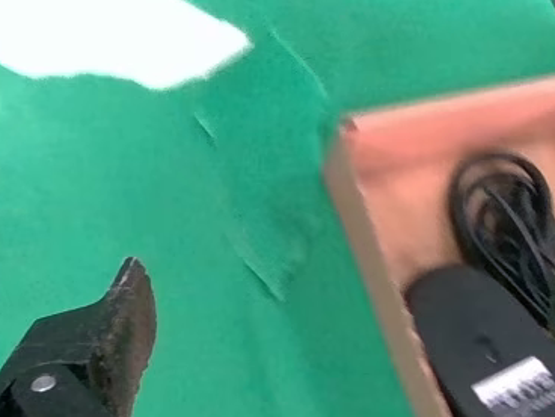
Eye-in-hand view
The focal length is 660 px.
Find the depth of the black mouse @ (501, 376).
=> Around 29.8 centimetres.
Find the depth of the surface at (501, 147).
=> Around 38.5 centimetres.
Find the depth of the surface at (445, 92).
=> Around 40.9 centimetres.
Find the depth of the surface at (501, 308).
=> Around 32.3 centimetres.
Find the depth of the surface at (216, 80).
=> Around 38.6 centimetres.
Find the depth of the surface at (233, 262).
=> Around 33.4 centimetres.
